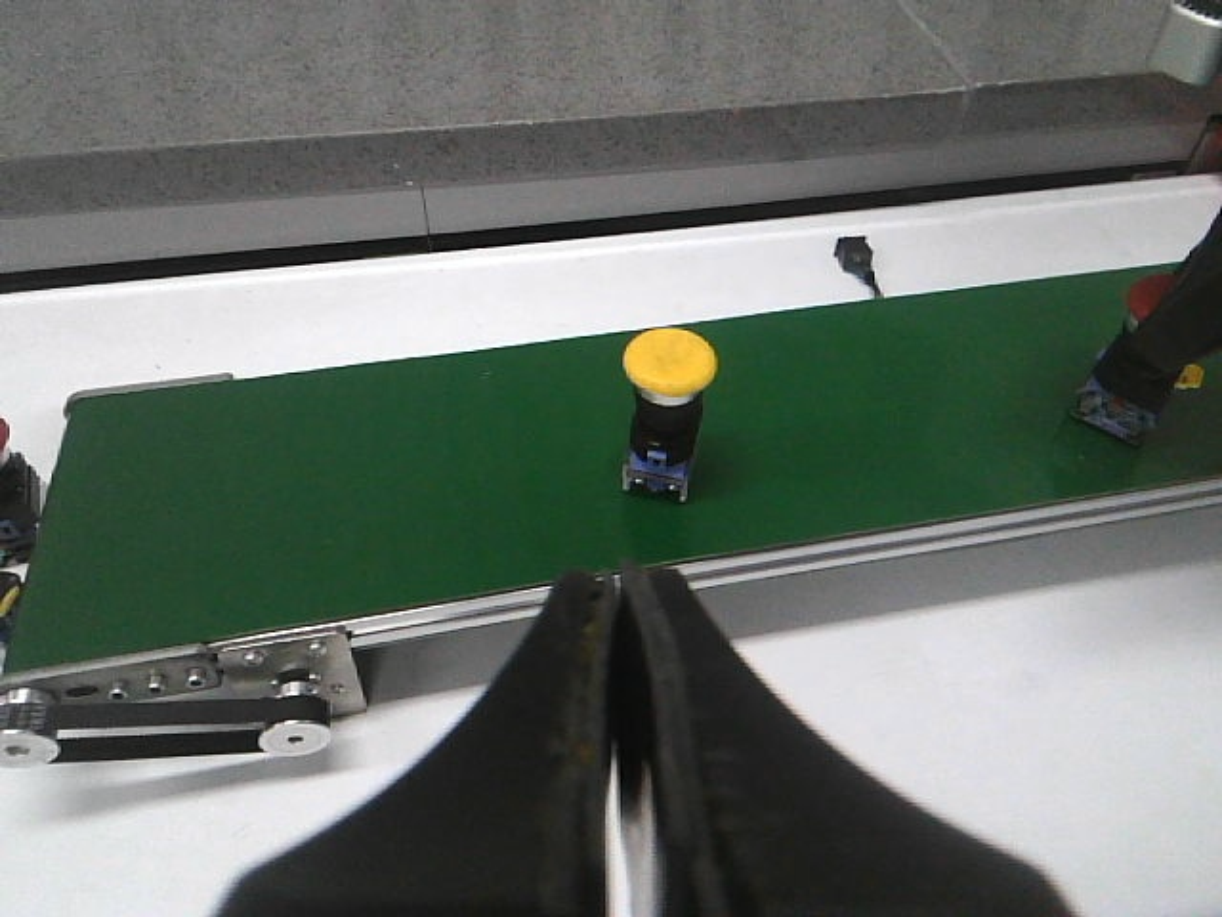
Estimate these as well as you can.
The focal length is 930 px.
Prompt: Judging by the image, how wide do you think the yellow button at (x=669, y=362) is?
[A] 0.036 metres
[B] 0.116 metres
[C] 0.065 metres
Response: A

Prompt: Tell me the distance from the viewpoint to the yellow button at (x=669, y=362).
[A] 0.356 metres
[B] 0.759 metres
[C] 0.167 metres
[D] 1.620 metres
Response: A

